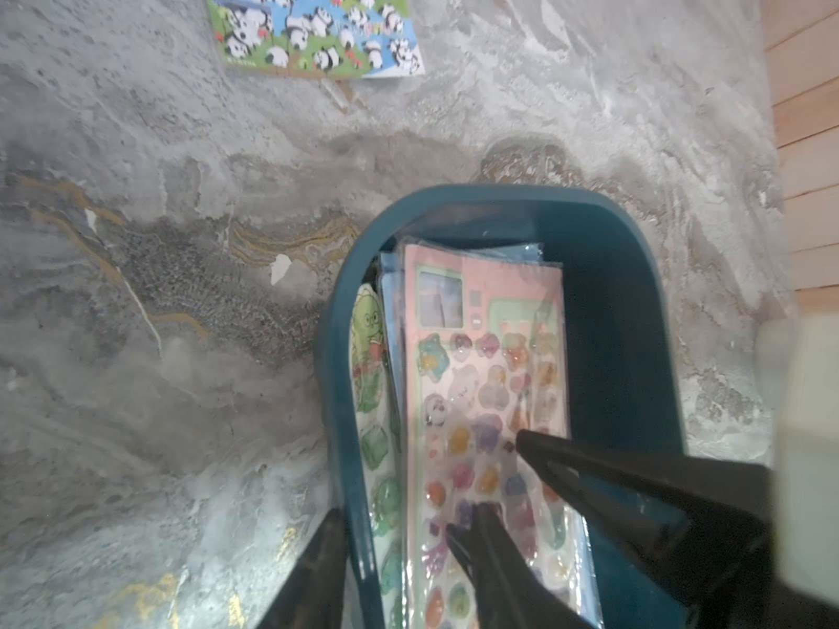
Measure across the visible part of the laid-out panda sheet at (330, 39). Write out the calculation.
Physical span ≈ 9.7 cm
Edges: (215, 39), (415, 39)
Span in the image = 415 − 215 = 200 px
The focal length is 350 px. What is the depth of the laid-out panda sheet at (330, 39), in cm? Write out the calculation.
Distance from the camera = focal length × physical span ÷ span in the image = 350 × 9.7 ÷ 200 = 17.0 cm
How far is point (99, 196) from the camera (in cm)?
12.1
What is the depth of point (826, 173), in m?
0.442
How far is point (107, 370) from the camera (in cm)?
11.9
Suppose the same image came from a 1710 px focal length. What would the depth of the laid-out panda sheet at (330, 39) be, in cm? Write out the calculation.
Distance from the camera = focal length × physical span ÷ span in the image = 1710 × 9.7 ÷ 200 = 82.9 cm
